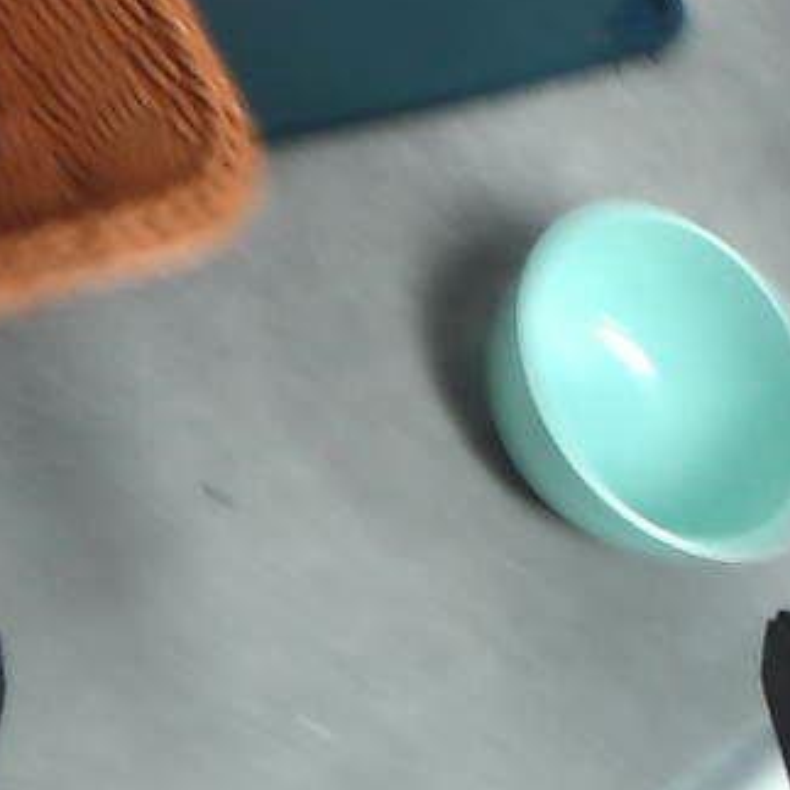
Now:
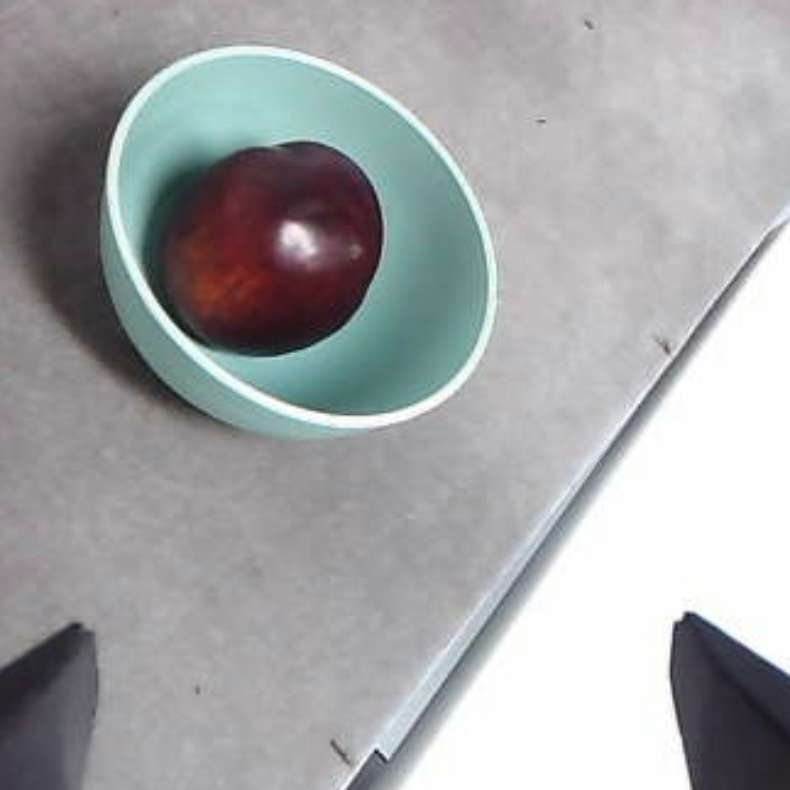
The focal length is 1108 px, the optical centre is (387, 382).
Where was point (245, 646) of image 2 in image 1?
[533, 715]
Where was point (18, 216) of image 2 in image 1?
[425, 303]
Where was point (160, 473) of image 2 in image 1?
[492, 544]
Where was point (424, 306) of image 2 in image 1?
[748, 460]
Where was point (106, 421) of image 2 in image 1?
[458, 488]
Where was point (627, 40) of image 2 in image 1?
out of view
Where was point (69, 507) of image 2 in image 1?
[418, 551]
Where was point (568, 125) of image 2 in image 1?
out of view
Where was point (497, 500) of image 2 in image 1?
hidden
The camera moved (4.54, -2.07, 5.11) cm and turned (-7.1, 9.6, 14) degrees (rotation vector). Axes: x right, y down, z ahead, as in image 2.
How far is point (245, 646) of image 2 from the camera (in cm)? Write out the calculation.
Same point in image 1: (533, 715)
Lens distortion: small
With the camera's turn undone = (533, 715) rotated by (7.1, -9.6, -14) degrees = (403, 547)
Disparity in x = 403 - 245 = 158 px
Pixels from centre = 403 - 387 = 16 px
Depth = (focal length · move right - pixels from centre · move ahead) / disparity = (1108 · 4.54 - 16 · 5.11) / 158 = (5030.32 - 81.76) / 158 = 4948.56 / 158 = 31.3 cm
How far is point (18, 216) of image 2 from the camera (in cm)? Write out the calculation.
Same point in image 1: (425, 303)
Lens distortion: small
With the camera's turn undone = (425, 303) rotated by (7.1, -9.6, -14) degrees = (201, 179)
Disparity in x = 201 - 18 = 183 px
Pixels from centre = 201 - 387 = -186 px
Depth = (focal length · move right - pixels from centre · move ahead) / disparity = (1108 · 4.54 - (-186) · 5.11) / 183 = (5030.32 - (-950.46)) / 183 = 5980.78 / 183 = 32.7 cm
